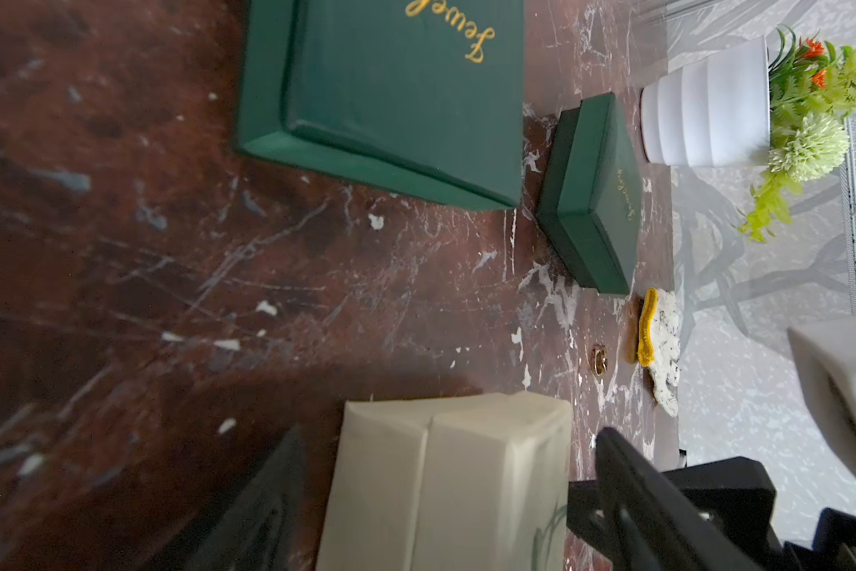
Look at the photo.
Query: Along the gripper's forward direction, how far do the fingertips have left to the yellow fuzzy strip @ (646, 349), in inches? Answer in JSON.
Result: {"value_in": 9.3}
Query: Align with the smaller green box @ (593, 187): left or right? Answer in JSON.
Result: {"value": "right"}
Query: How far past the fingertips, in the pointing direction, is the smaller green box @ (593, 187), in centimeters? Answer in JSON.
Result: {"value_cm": 12.2}
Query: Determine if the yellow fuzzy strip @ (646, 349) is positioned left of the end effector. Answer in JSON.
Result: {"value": false}
